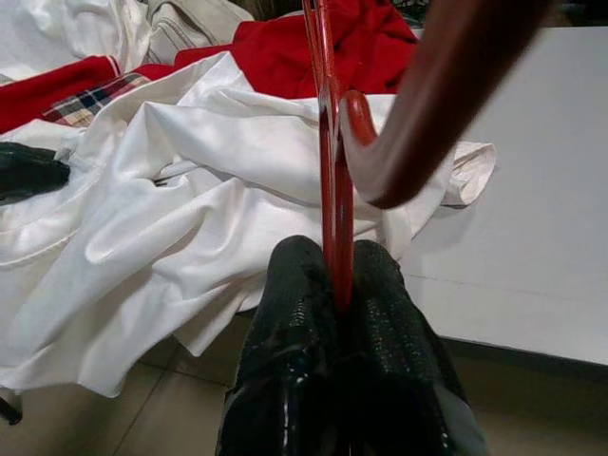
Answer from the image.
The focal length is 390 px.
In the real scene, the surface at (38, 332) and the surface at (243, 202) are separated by 13.2 cm, point to point.
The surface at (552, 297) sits 22.1 cm from the camera.
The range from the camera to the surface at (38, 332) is 20.8 cm.
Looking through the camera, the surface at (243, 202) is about 22.5 cm away.
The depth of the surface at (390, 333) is 6.0 cm.
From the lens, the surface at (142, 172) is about 23.3 cm away.
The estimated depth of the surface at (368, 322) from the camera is 6.3 cm.
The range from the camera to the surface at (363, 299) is 6.7 cm.
